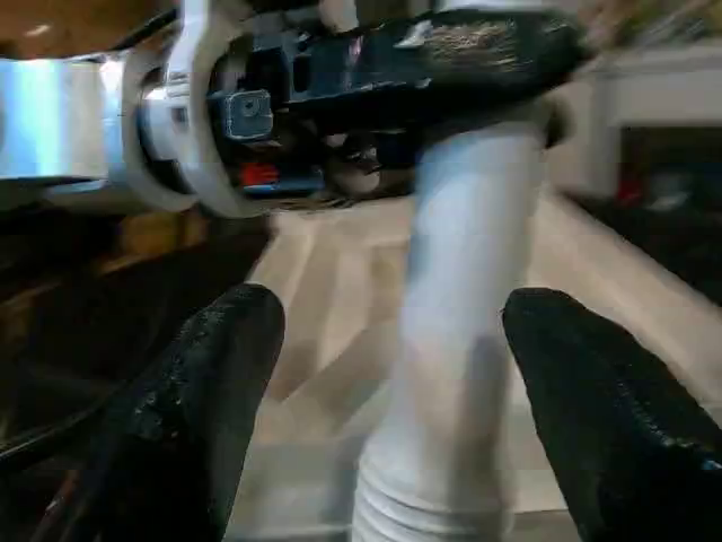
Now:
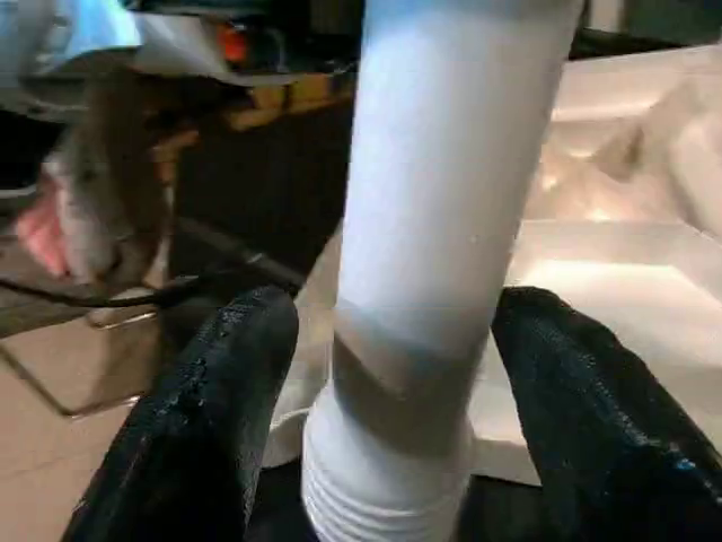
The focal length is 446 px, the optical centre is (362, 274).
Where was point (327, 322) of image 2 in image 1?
hidden
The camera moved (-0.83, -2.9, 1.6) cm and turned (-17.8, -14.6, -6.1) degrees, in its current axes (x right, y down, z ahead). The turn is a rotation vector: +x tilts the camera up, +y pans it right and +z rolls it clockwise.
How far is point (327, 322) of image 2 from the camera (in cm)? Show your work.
In image 1: hidden, so can't triangulate
Depth by eye ≈ 26.9 cm
